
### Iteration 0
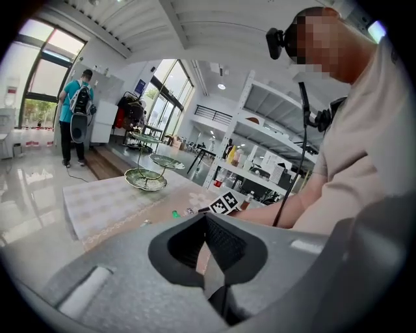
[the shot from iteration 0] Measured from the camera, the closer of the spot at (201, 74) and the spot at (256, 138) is the spot at (256, 138).
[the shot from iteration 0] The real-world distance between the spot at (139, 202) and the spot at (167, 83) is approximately 5.48 metres.

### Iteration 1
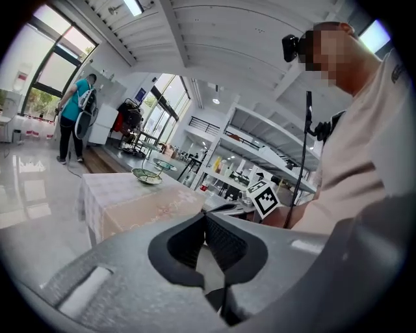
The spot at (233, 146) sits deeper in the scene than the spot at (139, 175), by 0.53 metres.
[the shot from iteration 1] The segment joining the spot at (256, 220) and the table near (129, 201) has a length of 0.54 metres.
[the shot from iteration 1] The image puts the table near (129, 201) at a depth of 0.40 metres.
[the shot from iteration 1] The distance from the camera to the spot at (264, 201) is 0.21 metres.
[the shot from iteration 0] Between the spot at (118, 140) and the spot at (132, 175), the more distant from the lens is the spot at (118, 140).
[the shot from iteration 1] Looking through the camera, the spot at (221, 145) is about 1.60 metres away.
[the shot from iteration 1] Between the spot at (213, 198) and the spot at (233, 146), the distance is 0.76 metres.
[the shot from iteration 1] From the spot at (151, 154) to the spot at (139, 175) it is 3.84 metres.
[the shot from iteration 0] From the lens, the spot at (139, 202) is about 0.38 metres away.
